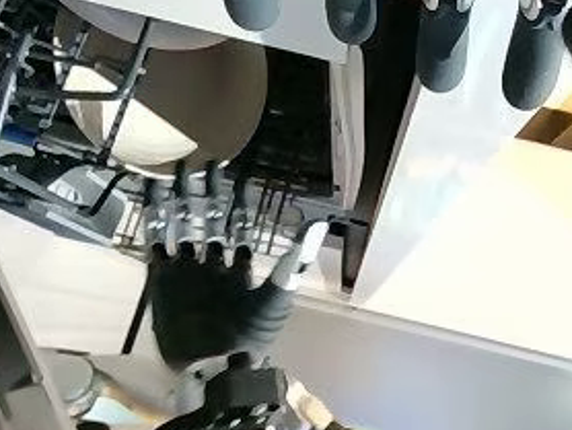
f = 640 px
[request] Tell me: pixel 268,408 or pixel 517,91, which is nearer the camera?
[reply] Pixel 517,91
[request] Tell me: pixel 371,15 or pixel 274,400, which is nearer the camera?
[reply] Pixel 371,15
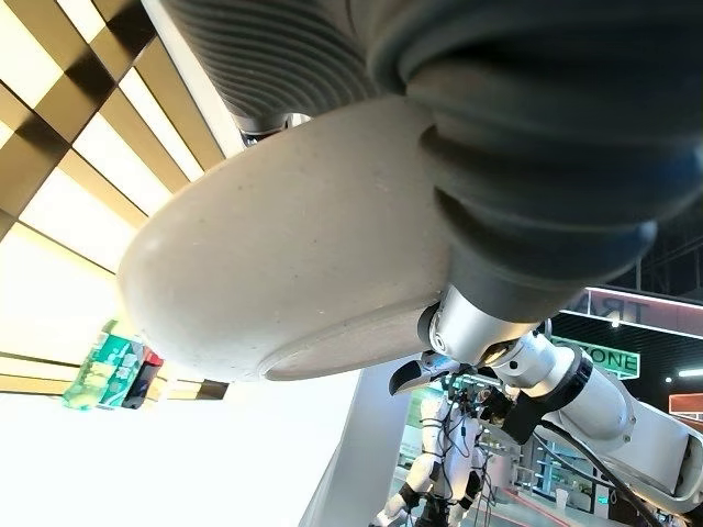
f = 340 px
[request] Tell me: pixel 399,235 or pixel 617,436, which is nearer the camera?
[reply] Pixel 399,235
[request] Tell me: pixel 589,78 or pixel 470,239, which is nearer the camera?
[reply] Pixel 589,78
